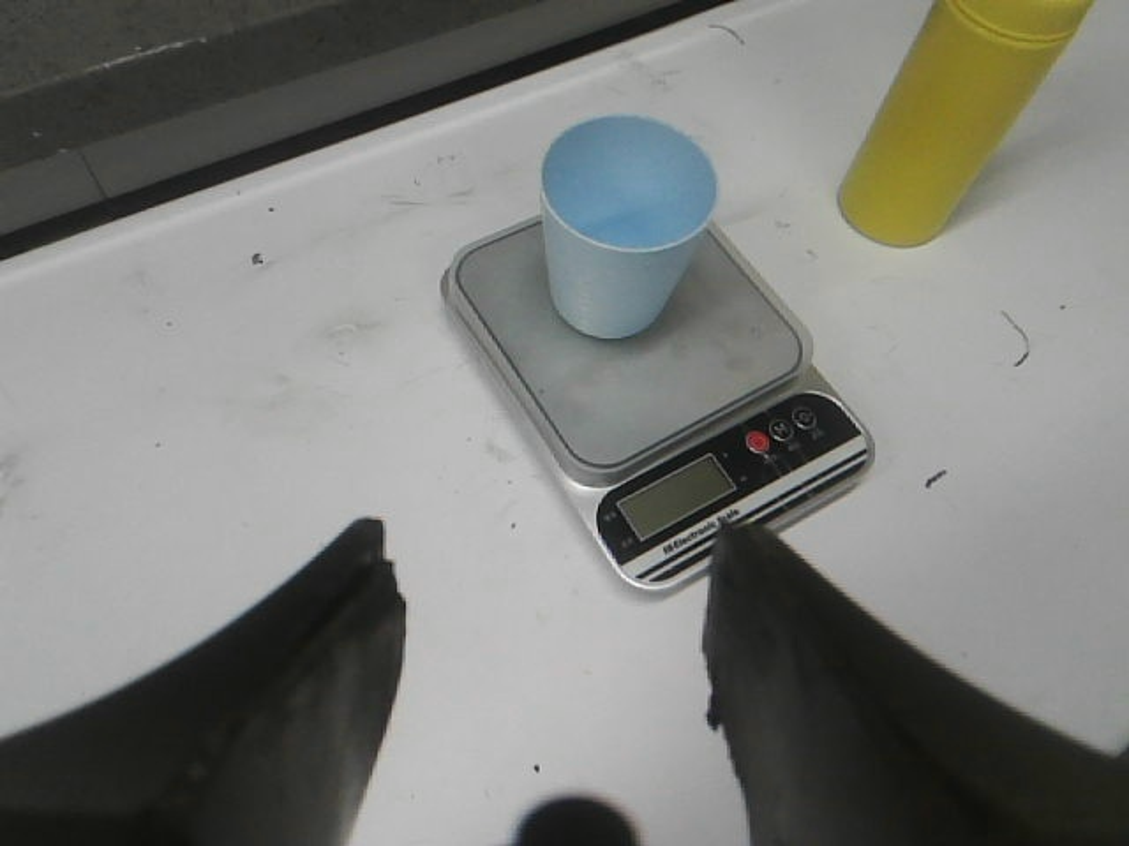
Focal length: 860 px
**Question:** Would a 4.2 cm slot accommodate the cup widthwise?
**Answer:** no

**Question:** Length of the cup (longest side) (centimetres)? Roughly is fine.
**Answer:** 10

**Question:** How much distance separates the camera from the cup (centimetres)? Roughly is fine.
**Answer:** 40

